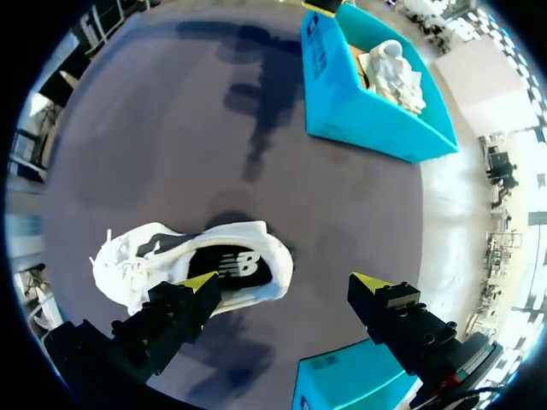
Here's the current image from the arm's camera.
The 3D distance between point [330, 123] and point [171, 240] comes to 0.256 m.
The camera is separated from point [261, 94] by 0.259 m.
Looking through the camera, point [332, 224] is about 0.283 m away.
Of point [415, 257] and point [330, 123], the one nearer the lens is point [330, 123].
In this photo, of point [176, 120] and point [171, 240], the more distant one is point [176, 120].
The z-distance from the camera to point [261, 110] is 0.258 m.
